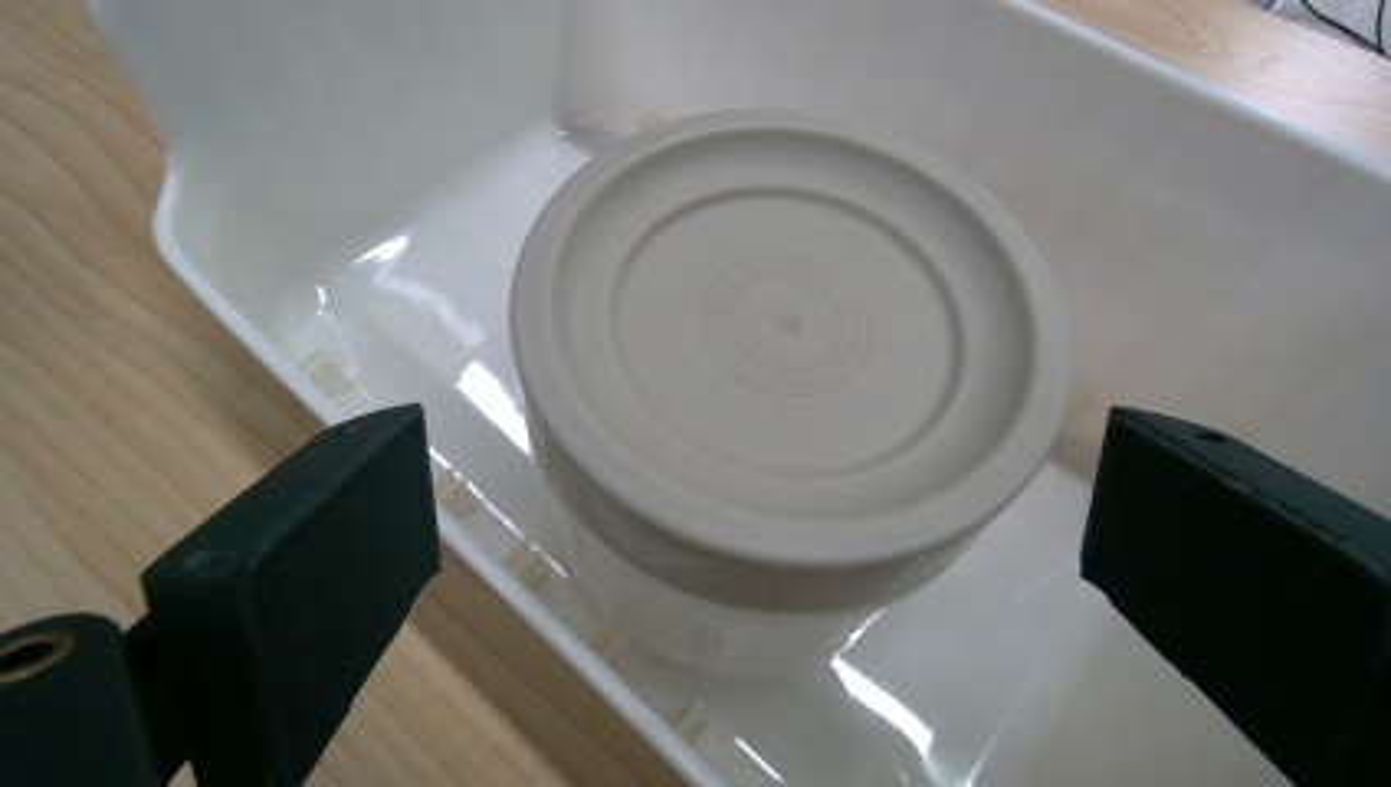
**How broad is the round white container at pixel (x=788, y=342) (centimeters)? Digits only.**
7.3

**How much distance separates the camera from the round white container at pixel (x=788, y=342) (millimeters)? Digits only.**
104

